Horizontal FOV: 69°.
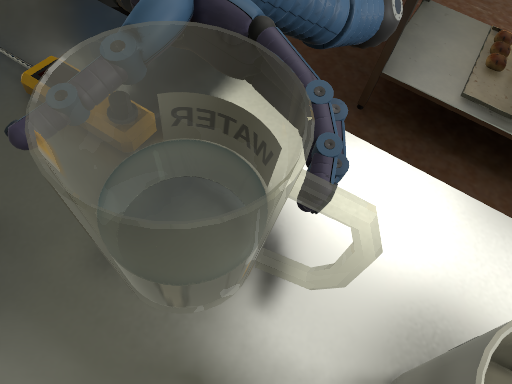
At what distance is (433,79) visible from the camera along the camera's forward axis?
4.980ft

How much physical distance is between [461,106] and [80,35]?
1454 millimetres

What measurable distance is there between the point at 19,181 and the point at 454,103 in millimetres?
1542

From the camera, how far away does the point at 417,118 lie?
1.706 meters

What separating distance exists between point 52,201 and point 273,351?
19.2cm

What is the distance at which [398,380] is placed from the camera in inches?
8.99

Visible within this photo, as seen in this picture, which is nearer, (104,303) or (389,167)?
(104,303)

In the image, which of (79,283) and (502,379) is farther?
(79,283)

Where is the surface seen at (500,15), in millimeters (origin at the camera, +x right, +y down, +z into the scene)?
(1499, -1082, 2298)

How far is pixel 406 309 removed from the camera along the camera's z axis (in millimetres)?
268

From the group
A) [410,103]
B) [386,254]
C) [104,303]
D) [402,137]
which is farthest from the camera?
[410,103]

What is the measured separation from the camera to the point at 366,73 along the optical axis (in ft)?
6.020

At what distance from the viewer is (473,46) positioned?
168.3 cm

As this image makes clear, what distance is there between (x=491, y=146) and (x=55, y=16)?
1.791 m

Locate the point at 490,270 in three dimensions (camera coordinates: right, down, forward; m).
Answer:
(0.183, 0.061, 0.293)

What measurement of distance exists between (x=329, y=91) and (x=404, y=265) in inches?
6.13

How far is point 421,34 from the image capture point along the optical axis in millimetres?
1683

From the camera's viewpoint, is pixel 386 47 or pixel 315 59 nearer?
pixel 386 47

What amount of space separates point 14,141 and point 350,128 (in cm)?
154.3

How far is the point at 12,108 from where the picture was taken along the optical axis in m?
0.320

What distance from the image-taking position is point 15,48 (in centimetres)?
36.0

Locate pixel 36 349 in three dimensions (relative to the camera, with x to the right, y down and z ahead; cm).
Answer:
(-13.2, 9.5, 22.5)

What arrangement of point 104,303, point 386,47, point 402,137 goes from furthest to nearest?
point 402,137, point 386,47, point 104,303
